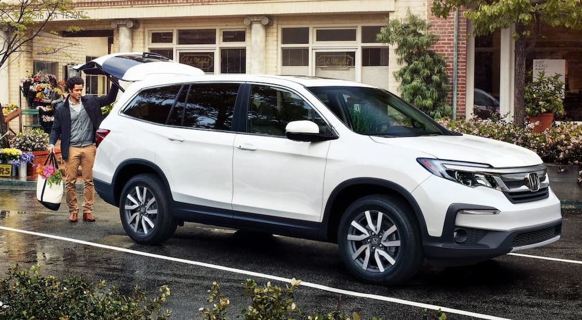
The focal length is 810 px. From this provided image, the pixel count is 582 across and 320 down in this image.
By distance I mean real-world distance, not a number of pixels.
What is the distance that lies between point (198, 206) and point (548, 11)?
8624 mm

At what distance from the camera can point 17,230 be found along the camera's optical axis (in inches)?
382

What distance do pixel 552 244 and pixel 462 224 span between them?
3.05 metres

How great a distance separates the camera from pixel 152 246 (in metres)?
8.62

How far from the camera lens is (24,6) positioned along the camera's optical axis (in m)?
18.2

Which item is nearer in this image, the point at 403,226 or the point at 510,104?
the point at 403,226

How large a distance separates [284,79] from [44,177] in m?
4.08

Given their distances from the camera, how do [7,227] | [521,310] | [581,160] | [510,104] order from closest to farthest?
[521,310] → [7,227] → [581,160] → [510,104]

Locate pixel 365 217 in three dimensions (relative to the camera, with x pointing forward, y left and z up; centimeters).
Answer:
(693, -64, -49)

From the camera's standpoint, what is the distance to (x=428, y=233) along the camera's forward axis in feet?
21.4

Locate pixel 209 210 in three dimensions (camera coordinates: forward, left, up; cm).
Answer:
(802, 81, -51)

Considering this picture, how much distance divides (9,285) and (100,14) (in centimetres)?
1887

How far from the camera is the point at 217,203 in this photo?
7945mm

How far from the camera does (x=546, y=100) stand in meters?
18.3

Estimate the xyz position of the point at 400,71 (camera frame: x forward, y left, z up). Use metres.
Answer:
(19.48, -2.65, 2.13)

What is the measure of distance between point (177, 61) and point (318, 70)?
13.5 ft

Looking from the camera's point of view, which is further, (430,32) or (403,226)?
(430,32)

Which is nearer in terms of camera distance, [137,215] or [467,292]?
[467,292]

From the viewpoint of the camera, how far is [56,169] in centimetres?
1046

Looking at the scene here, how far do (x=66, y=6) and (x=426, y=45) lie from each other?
908 cm

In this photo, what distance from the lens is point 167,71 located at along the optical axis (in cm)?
1266

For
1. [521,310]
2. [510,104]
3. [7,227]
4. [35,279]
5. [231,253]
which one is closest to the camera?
[35,279]

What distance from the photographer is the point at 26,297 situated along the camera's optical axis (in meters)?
4.59
